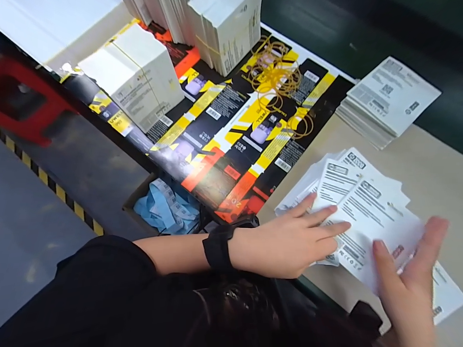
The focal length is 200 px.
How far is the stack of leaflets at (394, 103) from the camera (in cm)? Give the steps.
Opposite edges: (415, 72), (356, 131)
Actual span: about 15.9 cm
Span in the image = sqrt((415 - 356)^2 + (131 - 72)^2) = 83 px
Depth = focal length * actual span / span in the image = 200 * 15.9 / 83 = 38.3 cm
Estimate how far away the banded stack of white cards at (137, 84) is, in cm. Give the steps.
Opposite edges: (103, 46), (169, 111)
Actual span: about 16.1 cm
Span in the image = sqrt((169 - 103)^2 + (111 - 46)^2) = 93 px
Depth = focal length * actual span / span in the image = 200 * 16.1 / 93 = 34.6 cm
